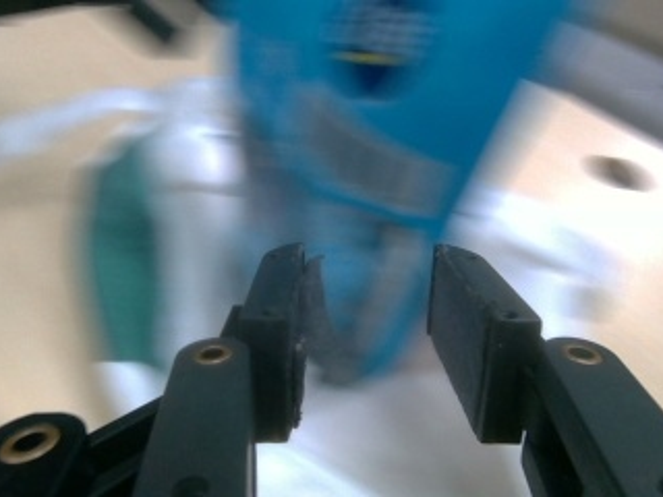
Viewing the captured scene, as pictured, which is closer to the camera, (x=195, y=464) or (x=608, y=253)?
(x=195, y=464)

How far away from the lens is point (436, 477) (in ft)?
0.740

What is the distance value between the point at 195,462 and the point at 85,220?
0.305 meters

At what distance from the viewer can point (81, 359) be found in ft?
0.816

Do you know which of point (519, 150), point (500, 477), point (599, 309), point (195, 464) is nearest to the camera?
point (195, 464)

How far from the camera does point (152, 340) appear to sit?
25.2cm

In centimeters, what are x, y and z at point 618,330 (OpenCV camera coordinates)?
(19.7, 5.6, 30.9)

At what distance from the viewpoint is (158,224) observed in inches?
11.95

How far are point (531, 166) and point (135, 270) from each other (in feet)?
1.141

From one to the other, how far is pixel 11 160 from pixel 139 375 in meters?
0.222

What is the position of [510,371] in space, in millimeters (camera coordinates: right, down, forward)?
(30, 20, 75)

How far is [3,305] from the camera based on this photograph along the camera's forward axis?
0.866ft

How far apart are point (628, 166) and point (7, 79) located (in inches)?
23.13

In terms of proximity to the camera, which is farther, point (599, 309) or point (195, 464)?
point (599, 309)

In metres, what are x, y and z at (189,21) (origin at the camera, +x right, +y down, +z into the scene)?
(-0.072, -0.115, 0.227)

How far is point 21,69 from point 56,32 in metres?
0.077

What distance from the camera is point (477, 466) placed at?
231 millimetres

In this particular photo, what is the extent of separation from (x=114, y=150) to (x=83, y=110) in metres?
0.064

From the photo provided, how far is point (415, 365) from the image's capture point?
26.1cm

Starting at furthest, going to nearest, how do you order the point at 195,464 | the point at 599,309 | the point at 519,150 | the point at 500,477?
1. the point at 519,150
2. the point at 599,309
3. the point at 500,477
4. the point at 195,464

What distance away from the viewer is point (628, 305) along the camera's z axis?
0.324m

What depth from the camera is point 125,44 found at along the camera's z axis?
0.465m

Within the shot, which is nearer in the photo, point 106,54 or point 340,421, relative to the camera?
point 340,421
